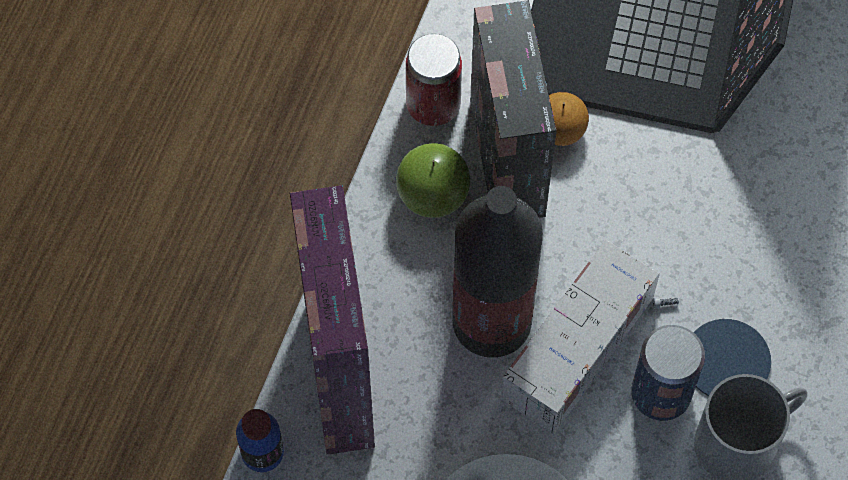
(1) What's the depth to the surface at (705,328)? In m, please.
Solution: about 2.3 meters
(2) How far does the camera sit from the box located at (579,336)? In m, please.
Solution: about 2.2 meters
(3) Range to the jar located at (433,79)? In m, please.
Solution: about 2.3 meters
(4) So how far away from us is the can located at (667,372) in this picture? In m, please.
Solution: about 2.1 meters
